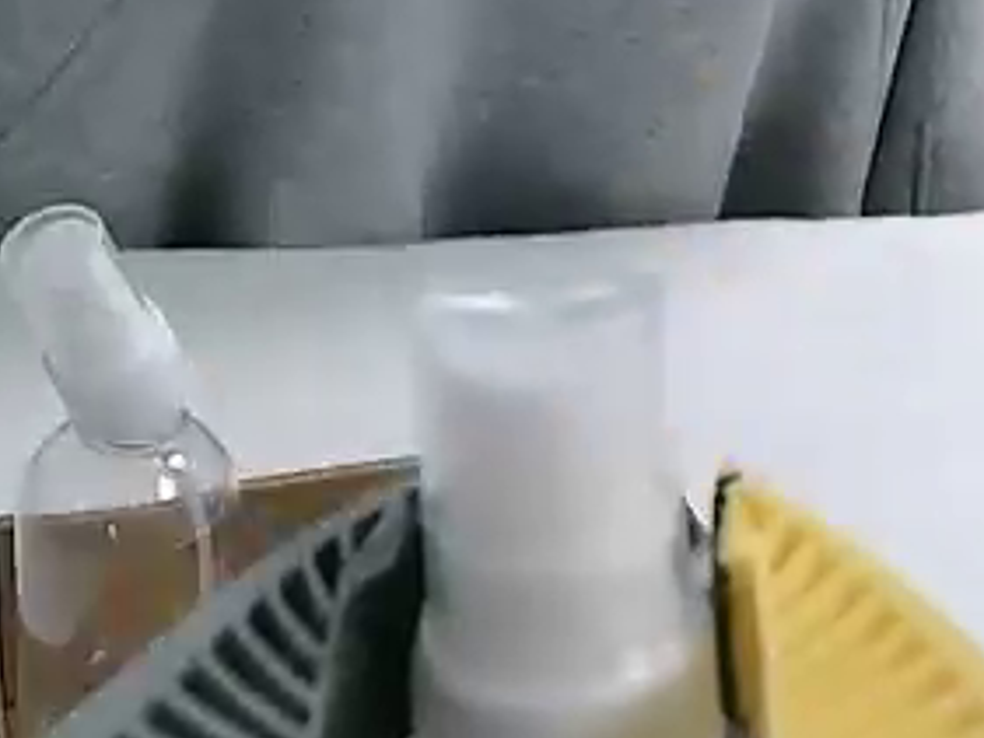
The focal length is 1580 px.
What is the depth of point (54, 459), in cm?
30.5
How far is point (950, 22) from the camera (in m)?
0.61
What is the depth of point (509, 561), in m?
0.11
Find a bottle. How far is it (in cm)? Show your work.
Location: (124, 536)
Endpoints: (26, 467), (229, 460)
Span in the image = √((229 − 26)² + (467 − 460)²) = 203 px
Real span ≈ 3.9 cm
Depth = focal length × real span / span in the image = 1580 × 3.9 / 203 = 30.4 cm
